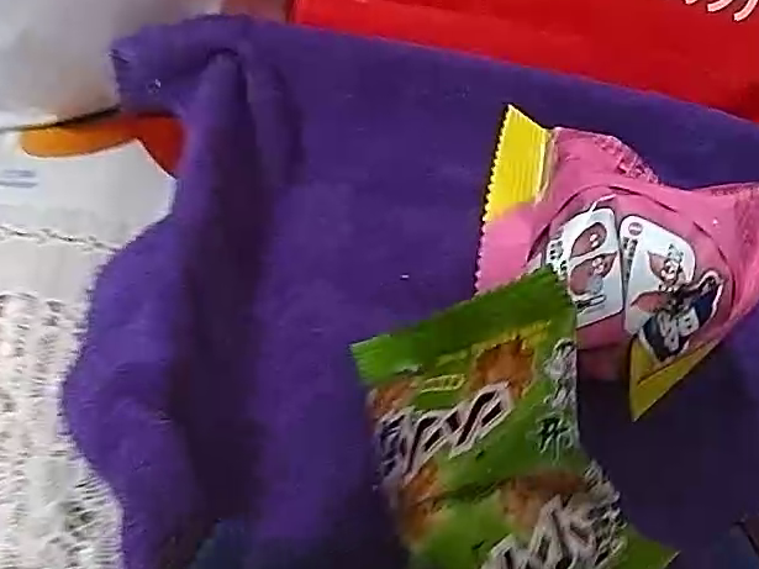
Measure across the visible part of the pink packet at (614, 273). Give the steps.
True size ≈ 7.7 cm
Edges: (482, 241), (752, 307)
Apparent size = sqrt((752 - 482)^2 + (307 - 241)^2) = 278 px
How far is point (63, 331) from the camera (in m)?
0.177
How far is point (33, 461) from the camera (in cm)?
15.3
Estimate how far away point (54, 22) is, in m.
0.188
